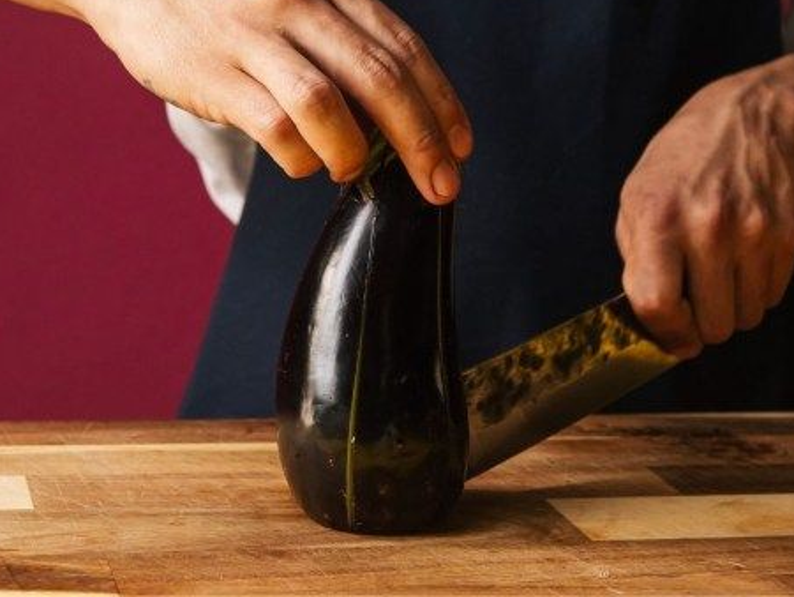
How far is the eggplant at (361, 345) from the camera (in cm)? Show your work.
Opposite edges: (391, 154), (391, 535)
True size ≈ 16.8 cm
Apparent size = 535 - 154 = 381 px
Focal length ≈ 3320 px
Depth = focal length × true size / apparent size = 3320 × 16.8 / 381 = 146.4 cm
